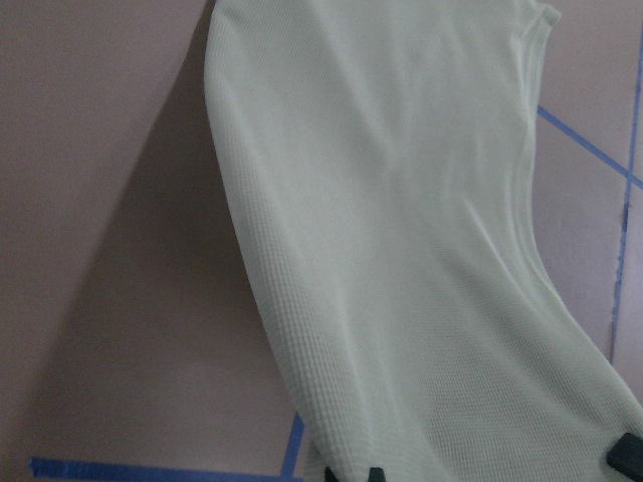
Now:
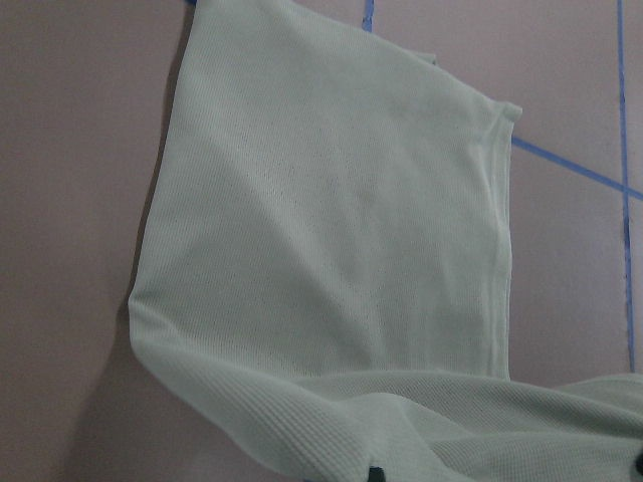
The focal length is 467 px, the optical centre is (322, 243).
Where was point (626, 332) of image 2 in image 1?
[611, 310]
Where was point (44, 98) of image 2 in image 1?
out of view
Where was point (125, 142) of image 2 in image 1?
out of view
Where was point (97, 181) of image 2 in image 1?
out of view
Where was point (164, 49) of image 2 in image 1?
out of view
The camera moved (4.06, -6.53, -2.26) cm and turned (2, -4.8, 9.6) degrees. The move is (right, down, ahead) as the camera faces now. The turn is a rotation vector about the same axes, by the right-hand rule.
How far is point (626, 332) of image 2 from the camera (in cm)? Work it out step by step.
Same point in image 1: (611, 310)
Lens distortion: small
Without the rotation = (611, 310) rotated by (-2, 4.8, -9.6) degrees = (679, 275)
Disparity in y = 275 − 332 = -57 px
Pixels from centre = 275 − 243 = 32 px
Depth = (focal length × move down − pixels from centre × move ahead) / disparity = (467 × (-6.53) − 32 × (-2.26)) / (-57) = (-3049.51 − (-72.32)) / (-57) = -2977.19 / (-57) = 52.2 cm
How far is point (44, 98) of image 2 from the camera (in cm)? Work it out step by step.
Same point in image 1: out of view, so can't triangulate
Estimated depth ≈ 31.1 cm
